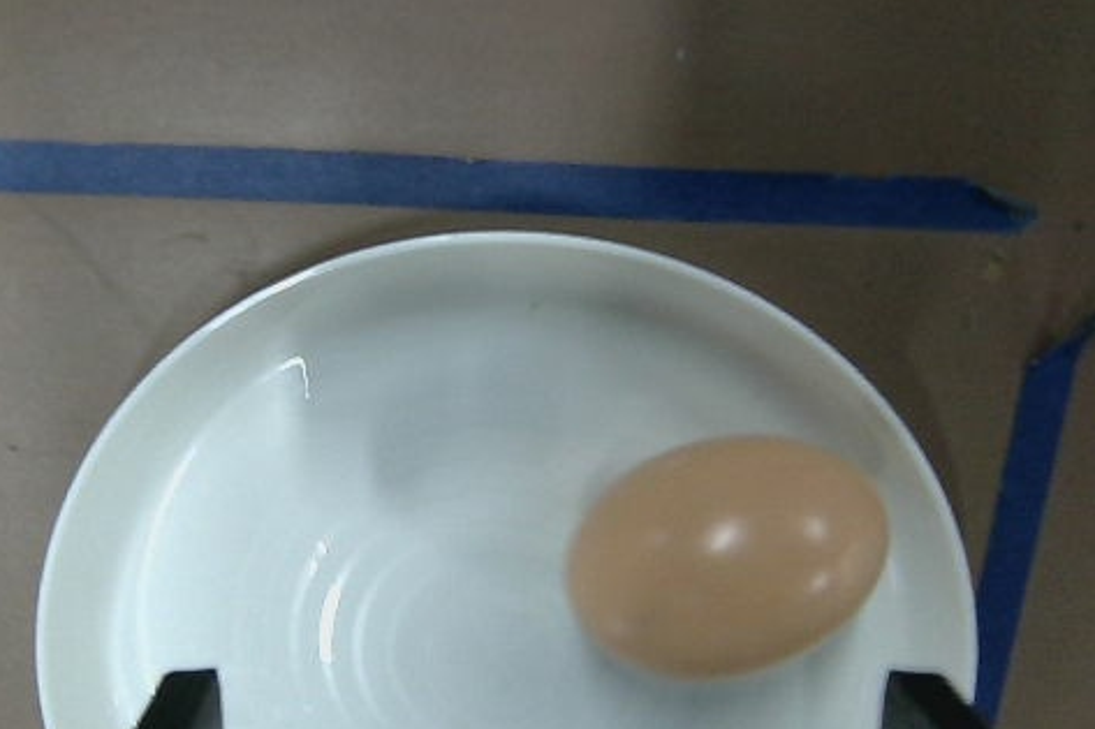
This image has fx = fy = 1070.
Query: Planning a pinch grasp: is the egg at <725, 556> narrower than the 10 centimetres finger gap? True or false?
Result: True.
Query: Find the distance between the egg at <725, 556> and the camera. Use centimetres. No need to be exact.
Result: That's 21 centimetres.
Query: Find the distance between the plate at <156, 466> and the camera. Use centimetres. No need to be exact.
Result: Maybe 21 centimetres.
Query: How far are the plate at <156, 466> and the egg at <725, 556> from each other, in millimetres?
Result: That's roughly 114 millimetres.
